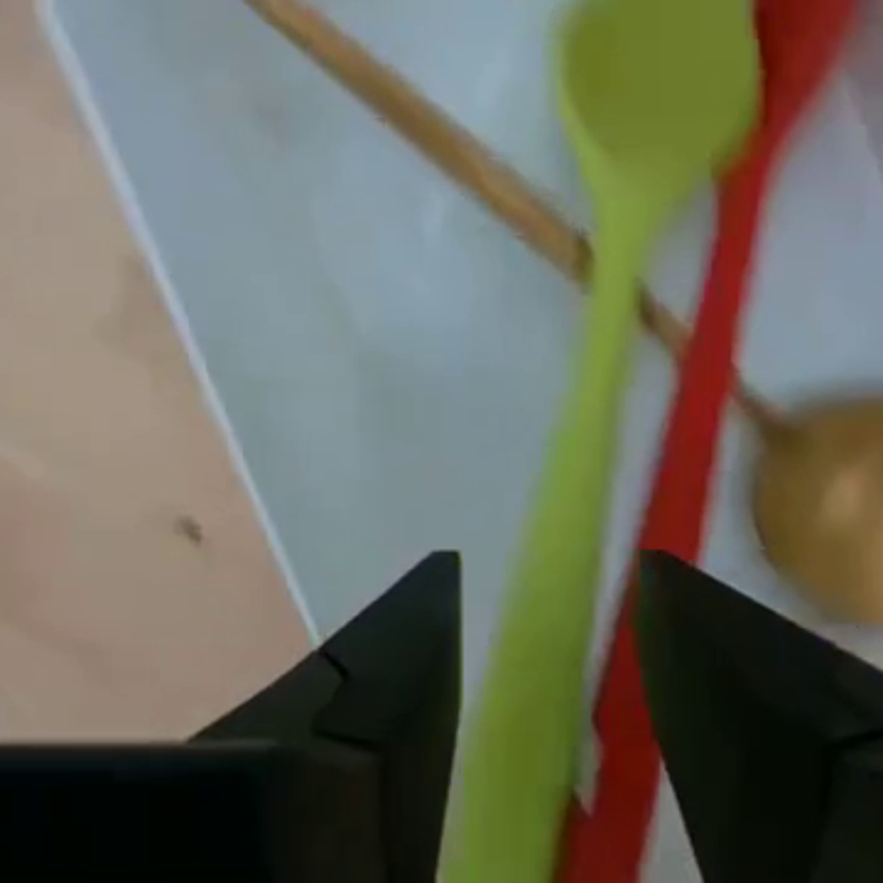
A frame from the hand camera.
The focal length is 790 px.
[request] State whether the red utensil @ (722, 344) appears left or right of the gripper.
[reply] right
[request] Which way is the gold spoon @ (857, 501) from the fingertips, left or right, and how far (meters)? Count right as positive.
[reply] 0.070
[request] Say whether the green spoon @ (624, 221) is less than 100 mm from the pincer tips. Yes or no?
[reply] Yes.
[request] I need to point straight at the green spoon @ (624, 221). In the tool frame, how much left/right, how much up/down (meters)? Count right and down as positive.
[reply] (0.019, -0.043)
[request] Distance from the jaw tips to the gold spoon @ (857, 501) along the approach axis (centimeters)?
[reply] 5.4
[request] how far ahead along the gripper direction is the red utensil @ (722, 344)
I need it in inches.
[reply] 2.1
